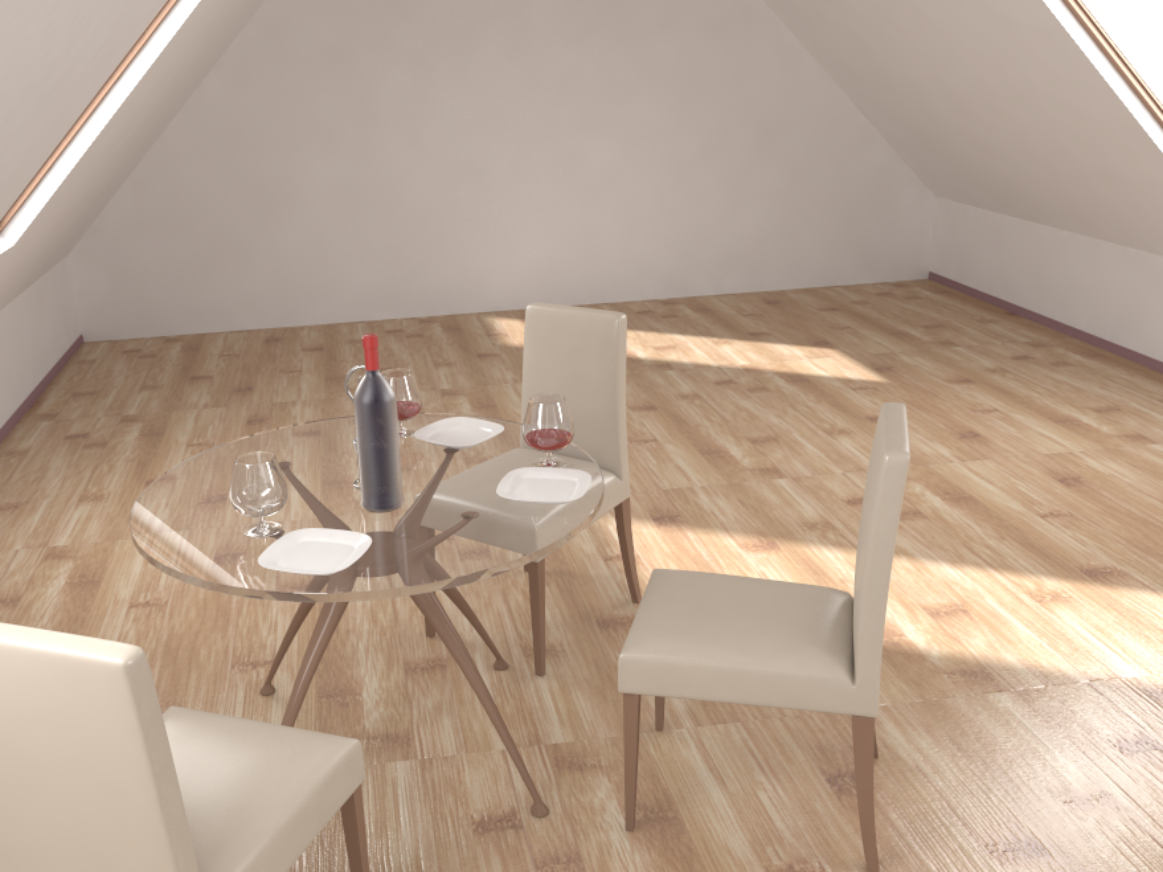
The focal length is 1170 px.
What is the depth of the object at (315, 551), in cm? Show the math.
Edges: (262, 551), (365, 551)
True size ≈ 23.0 cm
Size in pixels = 365 - 262 = 103 px
Distance = focal length * true size / size in pixels = 1170 * 23.0 / 103 = 261.3 cm
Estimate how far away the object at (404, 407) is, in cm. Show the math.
Edges: (385, 369), (405, 437)
True size ≈ 20.5 cm
Size in pixels = sqrt((405 - 385)^2 + (437 - 369)^2) = 71 px
Distance = focal length * true size / size in pixels = 1170 * 20.5 / 71 = 337.8 cm
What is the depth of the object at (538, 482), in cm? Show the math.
Edges: (499, 482), (590, 486)
True size ≈ 22.6 cm
Size in pixels = sqrt((590 - 499)^2 + (486 - 482)^2) = 91 px
Distance = focal length * true size / size in pixels = 1170 * 22.6 / 91 = 290.6 cm
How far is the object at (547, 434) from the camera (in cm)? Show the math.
Edges: (547, 393), (547, 466)
True size ≈ 19.2 cm
Size in pixels = 466 - 393 = 73 px
Distance = focal length * true size / size in pixels = 1170 * 19.2 / 73 = 307.7 cm
